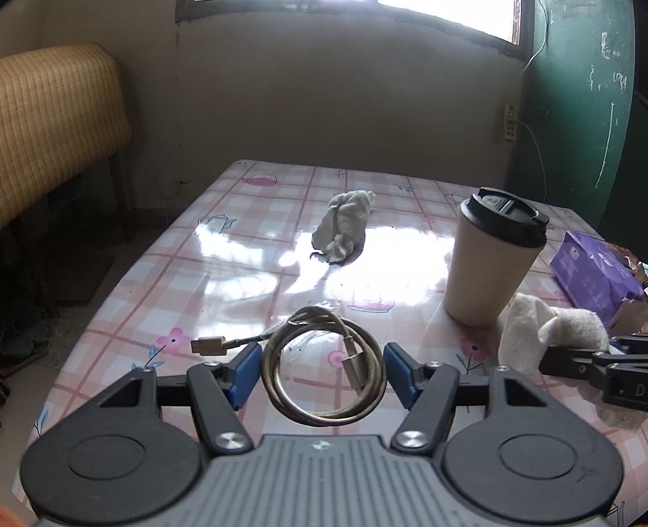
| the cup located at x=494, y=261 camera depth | 22.5 cm |
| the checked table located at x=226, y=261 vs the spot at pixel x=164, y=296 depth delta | 5.7 cm |
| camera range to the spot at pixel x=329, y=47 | 91.1 cm |
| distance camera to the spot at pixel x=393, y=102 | 103.1 cm |
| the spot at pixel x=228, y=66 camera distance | 91.7 cm |
